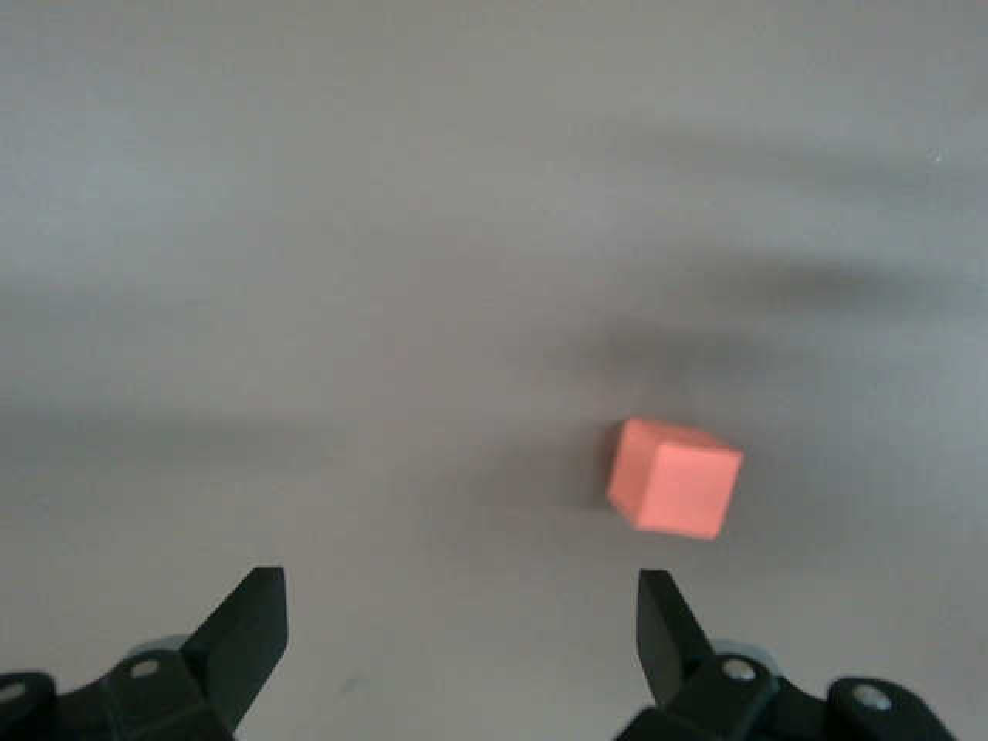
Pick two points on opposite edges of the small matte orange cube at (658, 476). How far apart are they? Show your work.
Real size ≈ 8.1 cm
Opposite edges: (615, 467), (731, 493)
Size in the image = √((731 − 615)² + (493 − 467)²) = 119 px
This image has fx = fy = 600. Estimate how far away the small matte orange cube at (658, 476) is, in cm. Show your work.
Depth = focal length × real size / size in the image = 600 × 8.1 / 119 = 40.8 cm
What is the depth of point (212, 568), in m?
0.418
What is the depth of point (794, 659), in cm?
50.8
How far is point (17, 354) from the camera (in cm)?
37.6
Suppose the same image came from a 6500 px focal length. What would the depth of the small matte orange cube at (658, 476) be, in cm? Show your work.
Depth = focal length × real size / size in the image = 6500 × 8.1 / 119 = 442.4 cm
